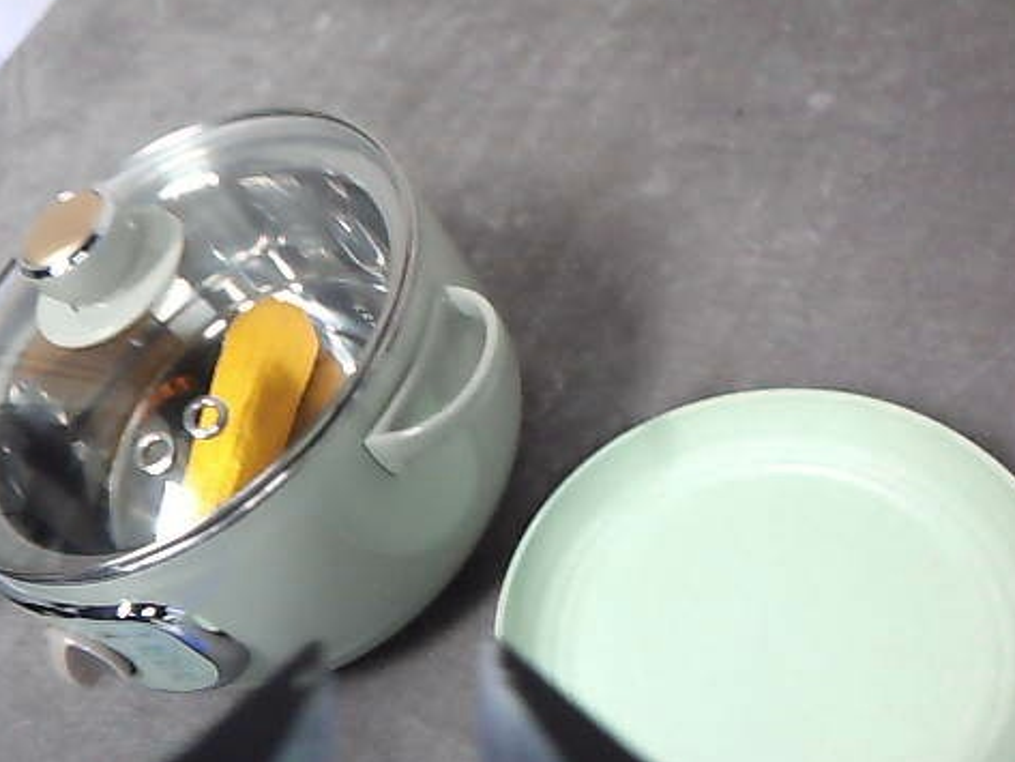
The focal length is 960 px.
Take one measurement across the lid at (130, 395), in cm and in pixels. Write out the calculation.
True size ≈ 24.2 cm
Endpoints: (11, 575), (317, 116)
Size in pixels = sqrt((317 - 11)^2 + (575 - 116)^2) = 552 px
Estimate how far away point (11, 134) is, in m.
0.93
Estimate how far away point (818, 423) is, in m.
0.39
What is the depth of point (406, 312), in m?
0.36
